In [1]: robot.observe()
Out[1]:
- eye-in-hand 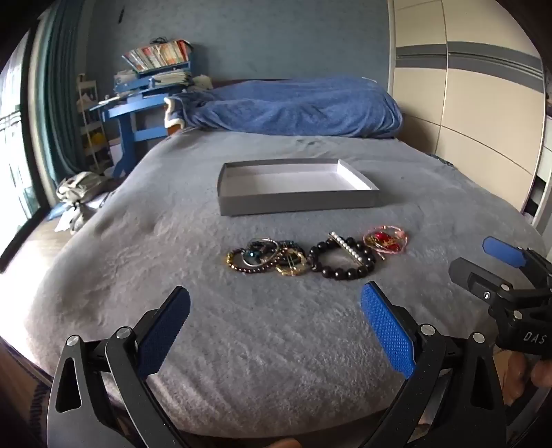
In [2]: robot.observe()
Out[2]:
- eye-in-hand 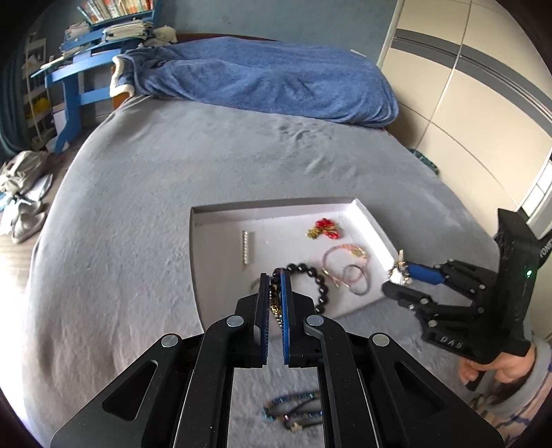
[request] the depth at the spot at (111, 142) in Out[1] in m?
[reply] It's 1.436m away.
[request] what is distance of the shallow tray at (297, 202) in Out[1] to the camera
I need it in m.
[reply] Depth: 0.344m.
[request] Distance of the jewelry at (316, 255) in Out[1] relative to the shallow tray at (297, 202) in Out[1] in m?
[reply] Somewhere around 0.114m.
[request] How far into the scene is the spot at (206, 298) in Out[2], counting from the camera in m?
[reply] Roughly 0.229m.
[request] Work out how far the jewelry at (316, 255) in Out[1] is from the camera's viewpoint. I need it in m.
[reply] 0.261m, roughly.
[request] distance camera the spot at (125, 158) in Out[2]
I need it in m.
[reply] About 0.369m.
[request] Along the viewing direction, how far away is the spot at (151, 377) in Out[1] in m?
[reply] Estimated at 0.125m.
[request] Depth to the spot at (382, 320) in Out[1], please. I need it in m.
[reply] I'd estimate 0.082m.
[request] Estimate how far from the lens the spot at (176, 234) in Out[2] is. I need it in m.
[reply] Roughly 0.282m from the viewpoint.
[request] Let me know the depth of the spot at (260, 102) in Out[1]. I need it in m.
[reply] About 1.057m.
